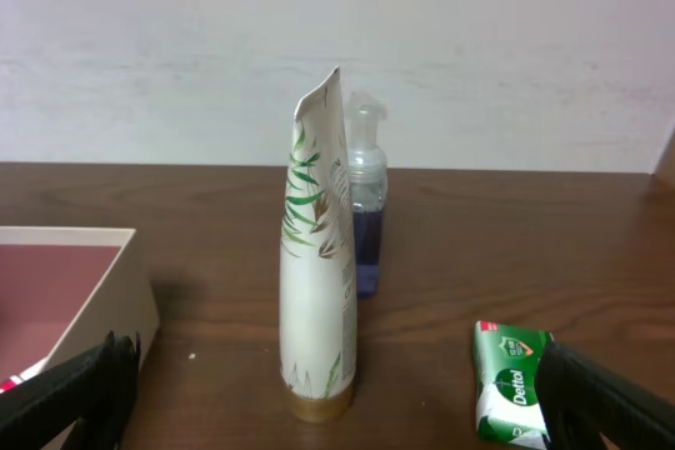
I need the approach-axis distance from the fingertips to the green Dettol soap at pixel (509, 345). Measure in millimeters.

around 157 millimeters

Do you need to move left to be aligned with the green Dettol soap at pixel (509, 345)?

no

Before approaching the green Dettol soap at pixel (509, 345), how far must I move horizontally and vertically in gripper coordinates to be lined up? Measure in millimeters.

right by 124 millimeters, down by 129 millimeters

